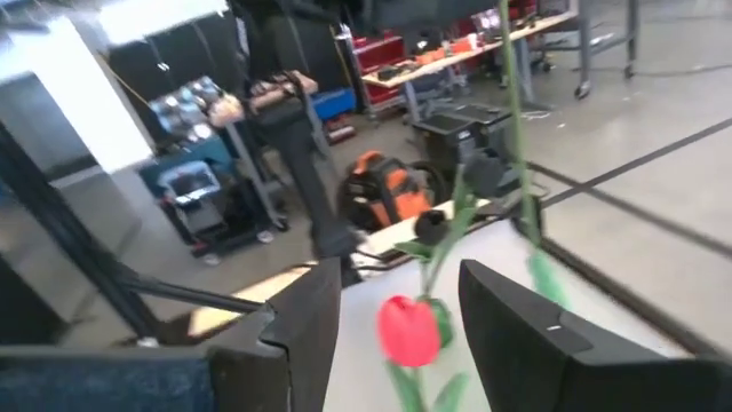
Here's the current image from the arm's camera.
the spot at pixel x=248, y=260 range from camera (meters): 2.62
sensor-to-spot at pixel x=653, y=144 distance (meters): 2.43
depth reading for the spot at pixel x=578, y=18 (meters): 3.21
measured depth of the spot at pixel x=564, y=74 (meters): 4.08
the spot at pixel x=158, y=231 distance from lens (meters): 3.54
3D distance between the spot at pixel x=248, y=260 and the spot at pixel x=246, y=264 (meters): 0.04
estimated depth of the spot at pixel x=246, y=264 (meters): 2.59
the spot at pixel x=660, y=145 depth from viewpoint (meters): 2.40
